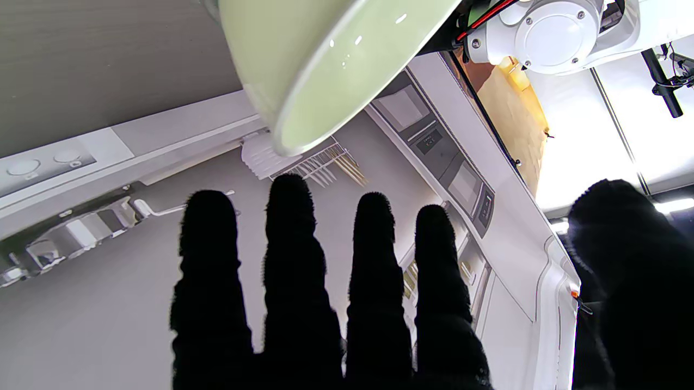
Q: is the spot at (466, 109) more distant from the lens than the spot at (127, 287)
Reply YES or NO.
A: YES.
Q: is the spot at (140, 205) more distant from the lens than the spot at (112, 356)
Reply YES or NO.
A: YES.
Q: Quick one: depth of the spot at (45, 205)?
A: 373 millimeters.
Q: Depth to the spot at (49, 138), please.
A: 376 millimeters.
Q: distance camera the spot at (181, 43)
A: 358 millimeters.
